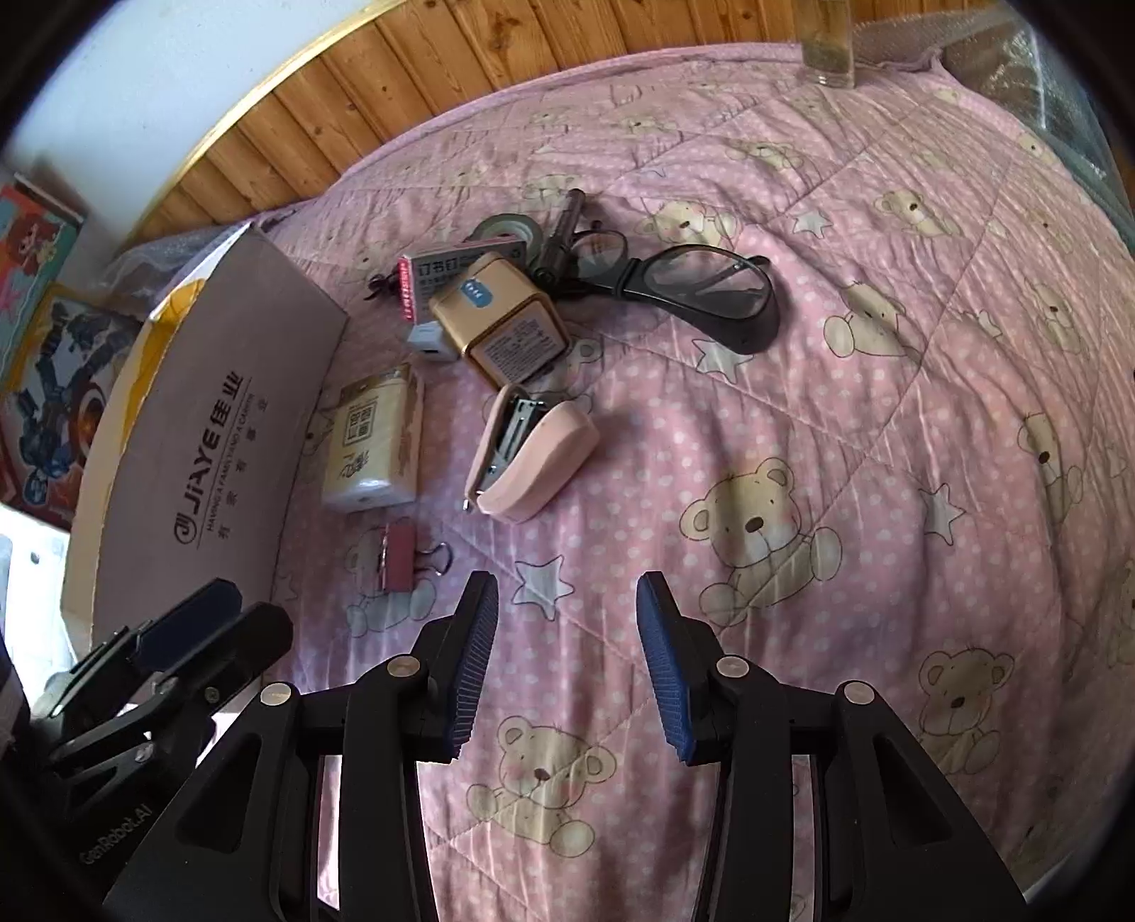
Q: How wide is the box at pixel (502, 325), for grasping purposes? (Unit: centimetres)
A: ~5 cm
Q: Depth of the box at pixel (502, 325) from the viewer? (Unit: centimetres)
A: ~19 cm
